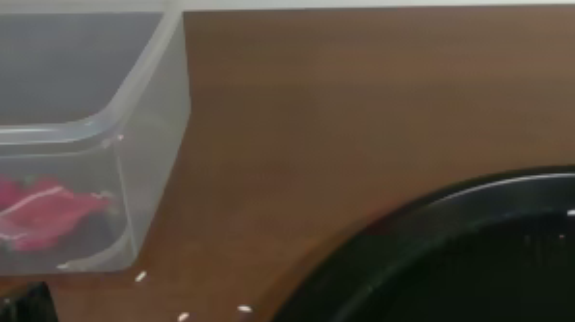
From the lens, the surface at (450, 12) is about 23 inches away.
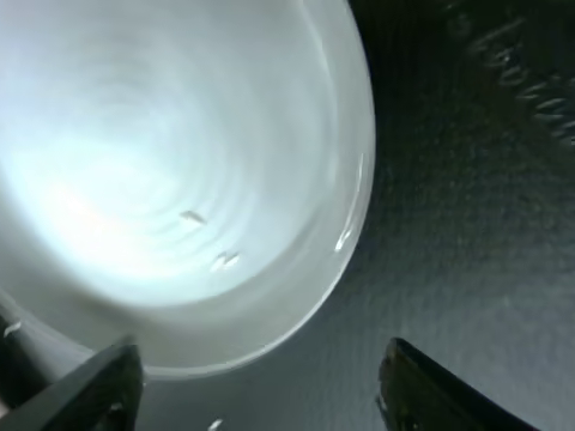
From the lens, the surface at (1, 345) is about 8 inches away.
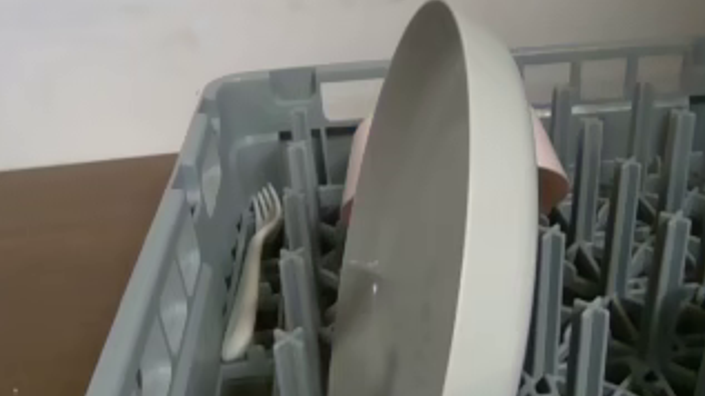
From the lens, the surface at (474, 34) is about 7 inches away.
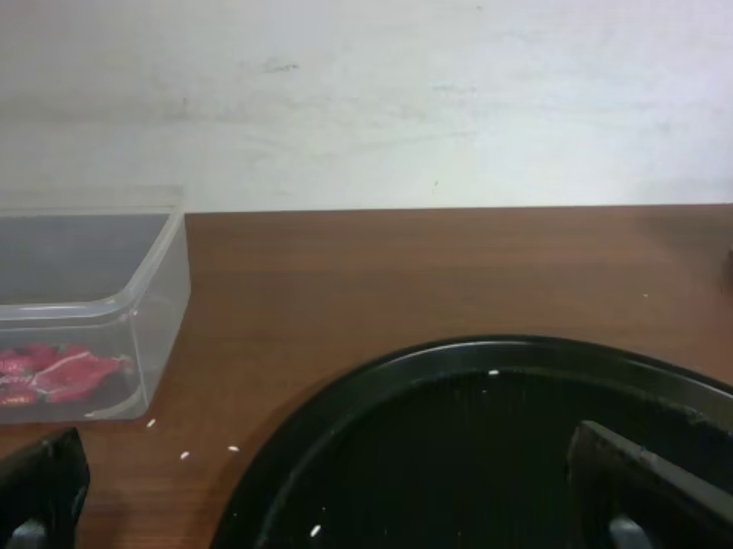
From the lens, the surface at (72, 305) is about 10 inches away.
